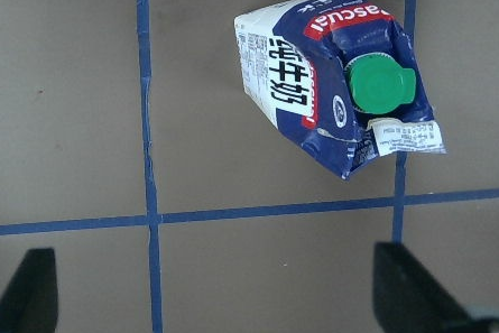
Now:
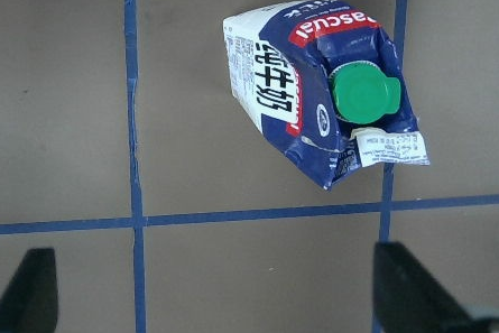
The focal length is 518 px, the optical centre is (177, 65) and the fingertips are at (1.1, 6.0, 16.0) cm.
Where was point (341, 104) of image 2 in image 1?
[357, 95]
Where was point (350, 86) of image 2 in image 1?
[366, 78]
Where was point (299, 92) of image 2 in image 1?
[315, 85]
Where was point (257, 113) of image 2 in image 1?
[271, 108]
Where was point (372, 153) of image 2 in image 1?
[389, 142]
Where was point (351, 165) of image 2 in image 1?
[368, 155]
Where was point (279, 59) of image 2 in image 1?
[294, 54]
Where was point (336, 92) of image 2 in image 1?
[353, 83]
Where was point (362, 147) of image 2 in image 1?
[379, 137]
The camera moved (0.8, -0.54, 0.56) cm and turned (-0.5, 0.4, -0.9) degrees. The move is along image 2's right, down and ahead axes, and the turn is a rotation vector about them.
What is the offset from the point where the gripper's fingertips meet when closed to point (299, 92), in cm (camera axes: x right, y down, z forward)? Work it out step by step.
In image 1: (315, 85)
Lens distortion: small, but the point shifts too little to triangulate reliably
Estimated depth ≈ 31.2 cm
Right of the camera = (x - centre x) · depth / focal length = (299 - 177) · 31.2 / 518 = 7.3 cm
Down from the camera = (y - centre y) · depth / focal length = (92 - 65) · 31.2 / 518 = 1.6 cm
Offset = (right, down, depth) - fingertips = (7.3, 1.6, 31.2) - (1.1, 6.0, 16.0) = (6.2, -4.4, 15.2) cm
If I closed now, would that point be between the fingertips? no
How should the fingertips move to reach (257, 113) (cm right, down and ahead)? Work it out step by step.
In image 1: (271, 108)
Lens distortion: small, but the point shifts too little to triangulate reliably
Estimated depth ≈ 36.0 cm
Right of the camera = (x - centre x) · depth / focal length = (257 - 177) · 36.0 / 518 = 5.6 cm
Down from the camera = (y - centre y) · depth / focal length = (113 - 65) · 36.0 / 518 = 3.3 cm
Offset = (right, down, depth) - fingertips = (5.6, 3.3, 36.0) - (1.1, 6.0, 16.0) = (4.5, -2.7, 20.0) cm
If I closed now, would that point be between the fingertips? no
